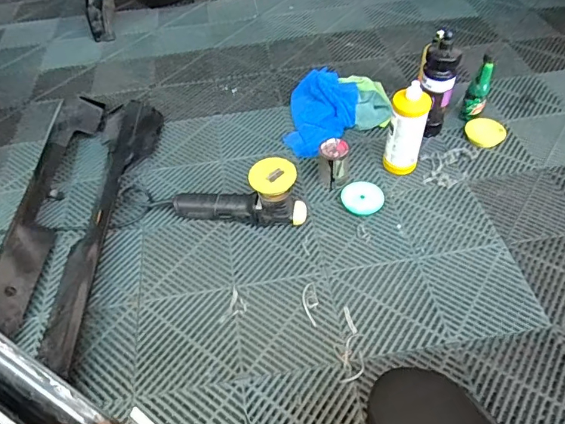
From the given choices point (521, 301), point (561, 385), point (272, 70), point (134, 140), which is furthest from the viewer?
point (272, 70)

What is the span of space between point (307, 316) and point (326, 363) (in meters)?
0.099

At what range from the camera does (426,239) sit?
39.19 inches

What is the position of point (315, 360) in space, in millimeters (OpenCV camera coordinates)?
(60, 274, 834)

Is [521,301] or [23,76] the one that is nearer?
[521,301]

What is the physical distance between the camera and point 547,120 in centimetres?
118.1

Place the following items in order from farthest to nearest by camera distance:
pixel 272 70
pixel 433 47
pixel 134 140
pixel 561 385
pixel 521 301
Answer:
pixel 272 70 > pixel 134 140 > pixel 433 47 > pixel 521 301 > pixel 561 385

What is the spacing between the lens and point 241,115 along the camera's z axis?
1309 mm

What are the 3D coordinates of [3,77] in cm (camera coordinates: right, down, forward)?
(-90.5, -43.7, 147.3)

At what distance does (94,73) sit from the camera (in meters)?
1.484

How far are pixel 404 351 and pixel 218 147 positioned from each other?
69.9 centimetres

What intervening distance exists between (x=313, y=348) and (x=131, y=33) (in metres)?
1.340

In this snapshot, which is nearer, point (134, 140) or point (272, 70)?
point (134, 140)

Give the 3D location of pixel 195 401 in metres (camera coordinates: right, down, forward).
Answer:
(-0.153, 0.332, 0.798)

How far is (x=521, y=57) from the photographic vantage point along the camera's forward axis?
1.415m

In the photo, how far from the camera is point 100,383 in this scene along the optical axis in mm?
819

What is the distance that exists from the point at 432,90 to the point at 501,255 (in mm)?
424

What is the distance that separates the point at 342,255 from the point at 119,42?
1.155 meters

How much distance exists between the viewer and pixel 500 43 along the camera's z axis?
1440 mm

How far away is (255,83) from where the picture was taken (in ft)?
4.604

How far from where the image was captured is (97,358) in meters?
0.850

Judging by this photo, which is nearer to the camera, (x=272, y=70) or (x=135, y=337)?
(x=135, y=337)

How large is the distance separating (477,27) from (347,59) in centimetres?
45.3
